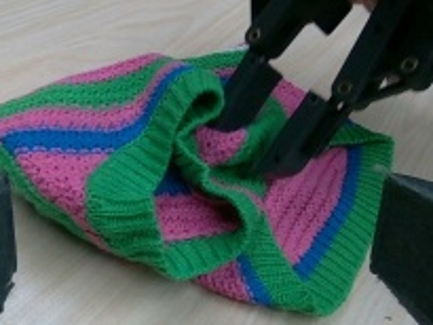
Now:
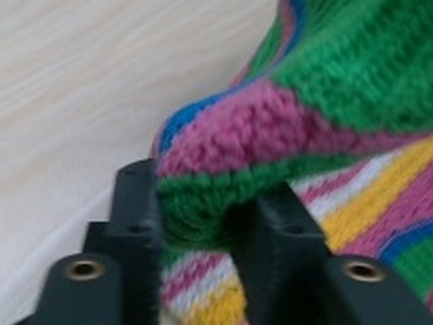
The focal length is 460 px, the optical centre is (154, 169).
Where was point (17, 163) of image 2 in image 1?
[12, 63]
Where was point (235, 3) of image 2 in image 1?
out of view
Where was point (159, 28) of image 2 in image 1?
out of view
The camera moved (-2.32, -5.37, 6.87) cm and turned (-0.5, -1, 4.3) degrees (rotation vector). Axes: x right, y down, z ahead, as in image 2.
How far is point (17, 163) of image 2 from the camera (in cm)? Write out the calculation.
In image 1: (12, 63)
Lens distortion: small
Without the rotation = (12, 63) rotated by (0.5, 1, -4.3) degrees = (13, 70)
Parallax in y = 70 - 163 = -93 px
Pixels from centre = 70 - 169 = -99 px
Depth = (focal length * move down - pixels from centre * move ahead) / parallax = (460 * (-5.37) - (-99) * 6.87) / (-93) = (-2470.2 - (-680.13)) / (-93) = -1790.07 / (-93) = 19.2 cm
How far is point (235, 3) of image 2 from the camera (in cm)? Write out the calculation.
In image 1: out of view, so can't triangulate
Depth by eye ~ 33.7 cm
